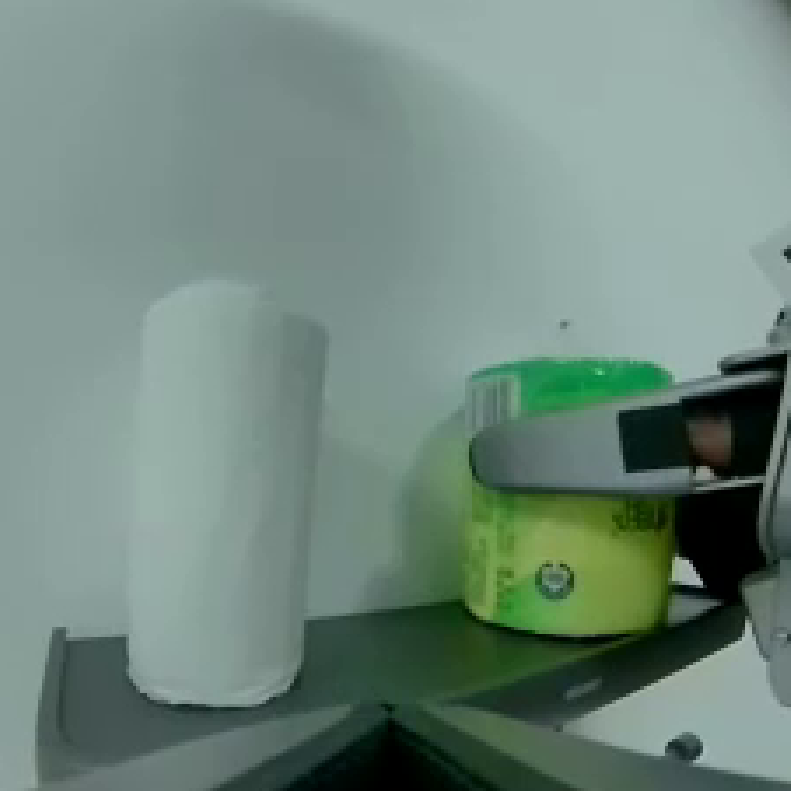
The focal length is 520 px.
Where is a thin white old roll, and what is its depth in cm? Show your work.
Position in the image: (229, 369)
Edge pixels: (134, 487), (308, 501)
Size in pixels = sqrt((308 - 134)^2 + (501 - 487)^2) = 175 px
Physical size ≈ 4.4 cm
Distance from the camera = focal length * physical size / size in pixels = 520 * 4.4 / 175 = 13.1 cm
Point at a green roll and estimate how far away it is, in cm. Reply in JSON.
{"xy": [579, 568], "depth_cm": 18.0}
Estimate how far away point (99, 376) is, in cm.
16.7
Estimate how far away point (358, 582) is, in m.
0.217
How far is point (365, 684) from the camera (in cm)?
13.8
